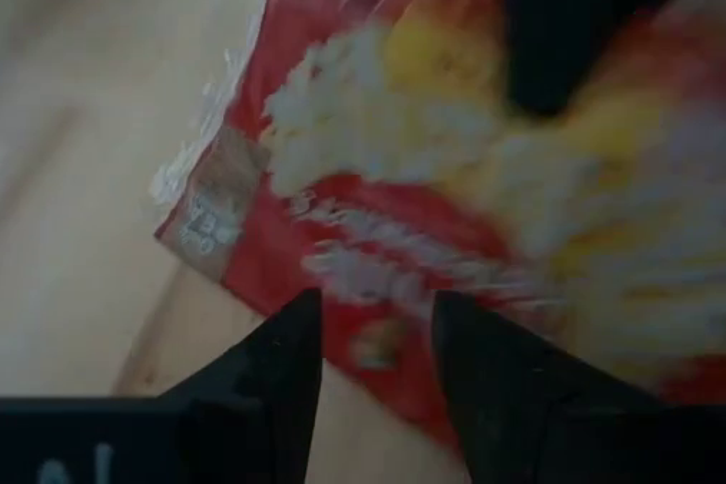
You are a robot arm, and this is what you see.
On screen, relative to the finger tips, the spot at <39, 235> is higher.
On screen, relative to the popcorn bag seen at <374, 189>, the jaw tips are lower.
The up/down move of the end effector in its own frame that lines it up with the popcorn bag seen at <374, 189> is 0.9 in up.
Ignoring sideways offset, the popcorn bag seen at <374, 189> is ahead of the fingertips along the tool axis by 1.2 in.
